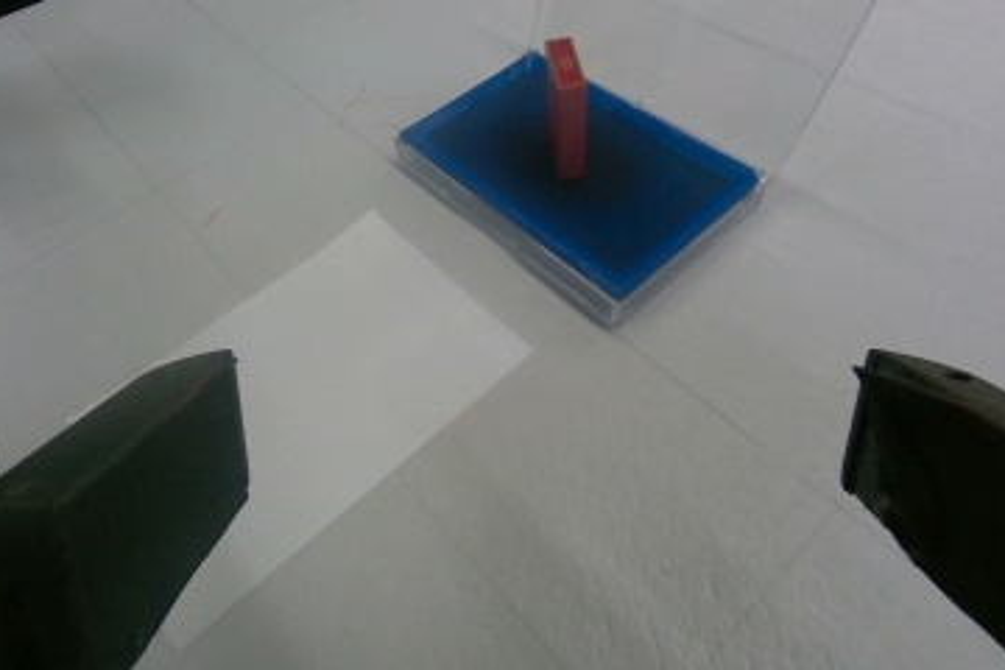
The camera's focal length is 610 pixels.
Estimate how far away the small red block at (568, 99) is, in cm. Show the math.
Real span ≈ 5.2 cm
Endpoints: (564, 37), (574, 176)
Span in the image = √((574 − 564)² + (176 − 37)²) = 139 px
Distance = focal length × real span / span in the image = 610 × 5.2 / 139 = 22.8 cm
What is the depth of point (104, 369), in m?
0.241
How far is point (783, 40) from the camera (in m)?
0.308
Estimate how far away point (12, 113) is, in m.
0.347
